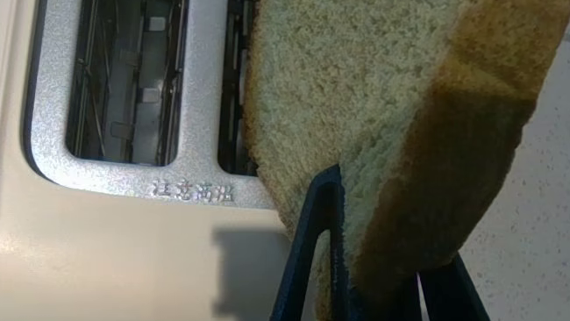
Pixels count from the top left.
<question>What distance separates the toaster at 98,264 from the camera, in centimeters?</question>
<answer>Maybe 13.4 centimeters.</answer>
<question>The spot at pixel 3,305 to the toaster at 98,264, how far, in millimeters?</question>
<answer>About 23 millimeters, straight-line.</answer>
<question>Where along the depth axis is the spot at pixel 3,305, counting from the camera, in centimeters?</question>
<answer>About 13.1 centimeters.</answer>
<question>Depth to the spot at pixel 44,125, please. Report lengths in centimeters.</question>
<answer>The depth is 14.0 centimeters.</answer>
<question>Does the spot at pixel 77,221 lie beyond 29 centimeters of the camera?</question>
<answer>No.</answer>
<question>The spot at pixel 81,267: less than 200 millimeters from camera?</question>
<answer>Yes.</answer>
